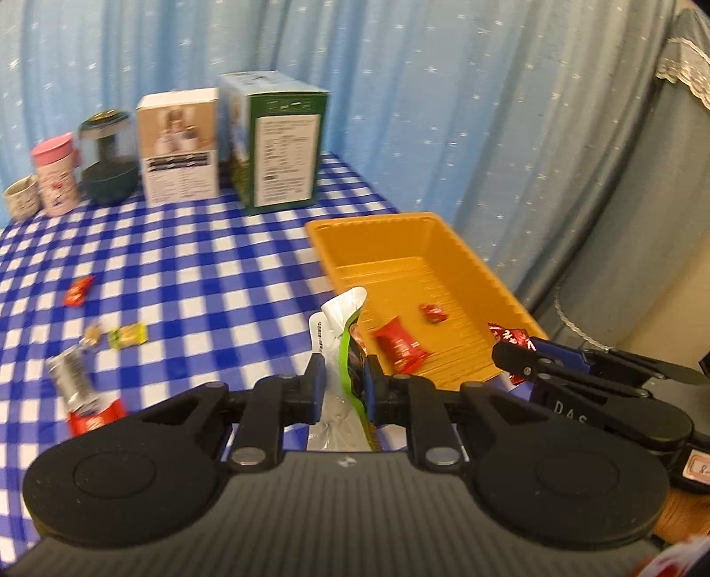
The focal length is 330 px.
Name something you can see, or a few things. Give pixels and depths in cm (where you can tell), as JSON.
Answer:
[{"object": "yellow tray", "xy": [329, 253]}, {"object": "red packet", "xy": [402, 349], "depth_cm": 34.0}, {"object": "dark green jar", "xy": [107, 160], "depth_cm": 45.8}, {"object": "white box", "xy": [180, 149], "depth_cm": 46.3}, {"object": "silver-red packet", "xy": [82, 397], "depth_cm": 23.2}, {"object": "green box", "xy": [284, 151], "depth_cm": 47.0}]

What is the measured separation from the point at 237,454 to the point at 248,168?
0.47m

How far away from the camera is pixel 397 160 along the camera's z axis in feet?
2.88

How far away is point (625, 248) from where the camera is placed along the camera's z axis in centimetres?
79.4

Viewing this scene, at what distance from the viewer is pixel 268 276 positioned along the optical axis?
425 millimetres

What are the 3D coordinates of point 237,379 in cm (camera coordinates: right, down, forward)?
(-10.9, 9.9, 31.2)

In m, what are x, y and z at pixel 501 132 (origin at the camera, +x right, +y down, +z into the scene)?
(0.460, -0.439, 0.835)

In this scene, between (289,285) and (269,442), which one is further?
(289,285)

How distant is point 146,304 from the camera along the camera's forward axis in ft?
1.15

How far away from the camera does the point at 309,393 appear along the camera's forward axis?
9.7 cm

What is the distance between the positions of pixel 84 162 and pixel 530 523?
0.72m

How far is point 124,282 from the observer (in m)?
0.37

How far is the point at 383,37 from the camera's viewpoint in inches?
24.69

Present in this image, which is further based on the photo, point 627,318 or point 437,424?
point 627,318

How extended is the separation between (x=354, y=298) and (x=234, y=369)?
20.7cm

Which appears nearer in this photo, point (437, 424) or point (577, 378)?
point (437, 424)

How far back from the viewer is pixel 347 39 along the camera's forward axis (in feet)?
2.08

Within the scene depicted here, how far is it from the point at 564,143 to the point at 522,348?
3.238 ft
